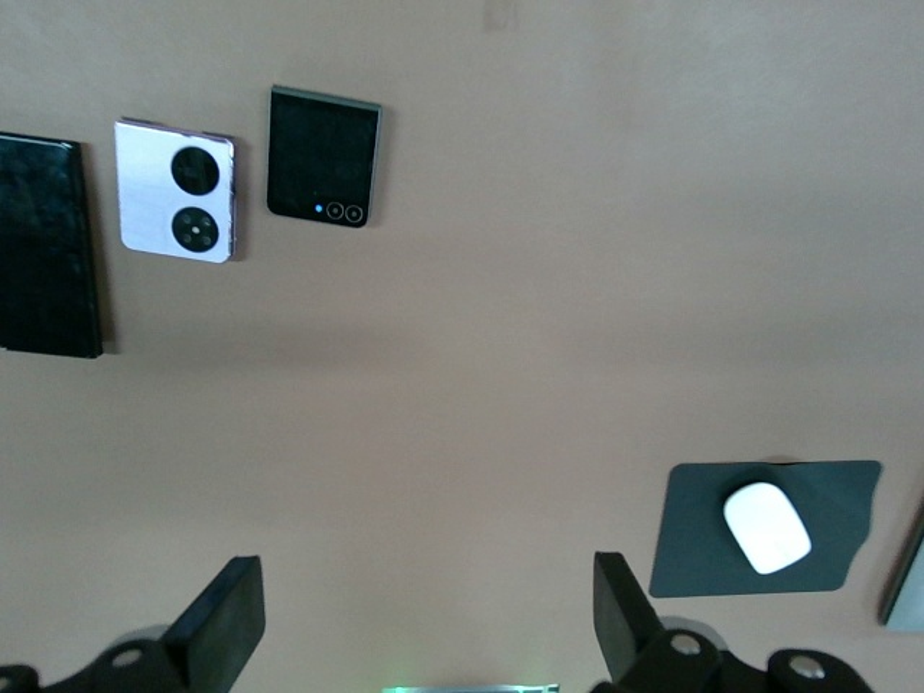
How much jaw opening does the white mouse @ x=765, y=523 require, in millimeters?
60
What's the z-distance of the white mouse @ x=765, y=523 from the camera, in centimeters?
50.8
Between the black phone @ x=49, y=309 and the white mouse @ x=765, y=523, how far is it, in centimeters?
62.1
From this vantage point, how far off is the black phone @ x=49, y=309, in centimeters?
41.2
